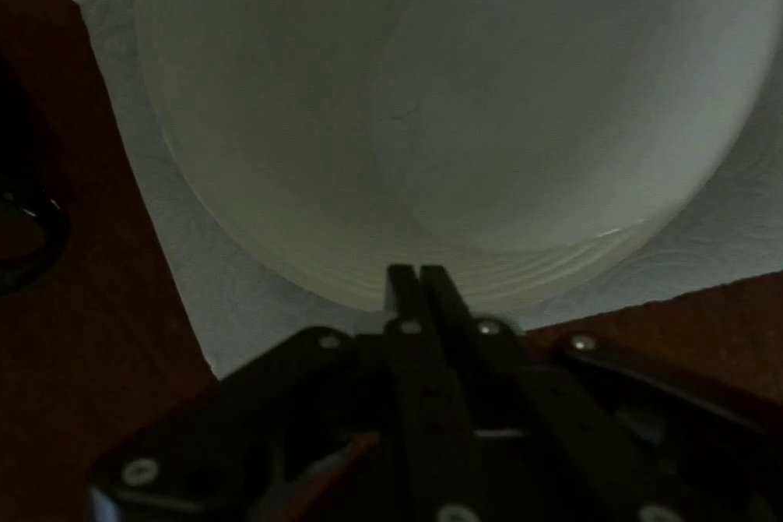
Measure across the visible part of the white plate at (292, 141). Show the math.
Physical size ≈ 21.1 cm
Edge pixels: (163, 135), (736, 135)
Size in the image = 736 - 163 = 573 px
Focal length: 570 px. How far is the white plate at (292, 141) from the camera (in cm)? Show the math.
Distance = focal length · physical size / size in the image = 570 · 21.1 / 573 = 21.0 cm
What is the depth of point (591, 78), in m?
0.219
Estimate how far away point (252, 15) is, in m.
0.217
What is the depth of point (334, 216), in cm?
24.3
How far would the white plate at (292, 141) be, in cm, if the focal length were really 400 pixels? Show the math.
Distance = focal length · physical size / size in the image = 400 · 21.1 / 573 = 14.7 cm
